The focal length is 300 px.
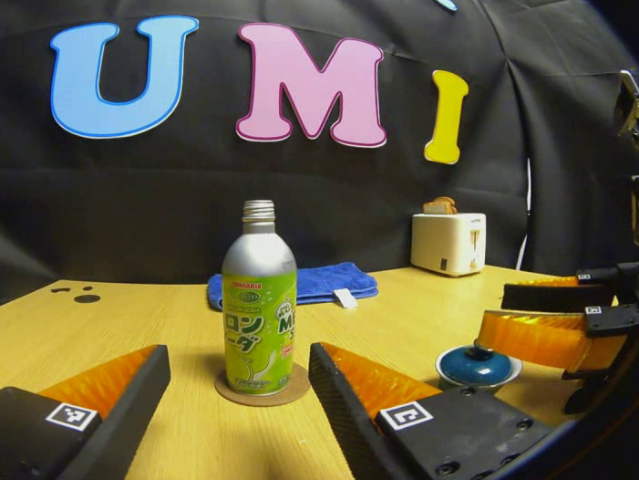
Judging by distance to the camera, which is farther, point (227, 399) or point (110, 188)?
point (110, 188)

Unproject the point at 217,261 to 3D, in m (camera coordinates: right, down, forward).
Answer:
(-0.201, 0.051, 0.552)

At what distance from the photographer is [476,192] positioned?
780 mm

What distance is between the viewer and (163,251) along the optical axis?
0.50 meters

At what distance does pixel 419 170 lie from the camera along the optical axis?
0.69m

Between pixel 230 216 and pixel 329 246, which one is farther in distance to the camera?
pixel 329 246

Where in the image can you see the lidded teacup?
(477, 364)

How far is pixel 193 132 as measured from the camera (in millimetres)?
436

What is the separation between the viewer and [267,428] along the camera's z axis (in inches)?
6.94

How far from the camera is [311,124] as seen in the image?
517 millimetres

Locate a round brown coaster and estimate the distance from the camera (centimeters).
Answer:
(289,393), 22.6 centimeters

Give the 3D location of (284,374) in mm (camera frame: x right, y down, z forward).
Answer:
(-22, 132, 227)

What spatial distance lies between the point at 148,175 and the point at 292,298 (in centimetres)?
39.2

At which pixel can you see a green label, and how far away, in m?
(259, 309), 0.198 m

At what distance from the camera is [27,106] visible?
264 mm

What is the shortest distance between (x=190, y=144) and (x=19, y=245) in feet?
1.41

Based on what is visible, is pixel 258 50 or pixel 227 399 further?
pixel 258 50

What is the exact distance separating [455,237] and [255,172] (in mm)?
471

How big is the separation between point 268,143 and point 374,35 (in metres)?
0.41

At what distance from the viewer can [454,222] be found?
2.056 ft
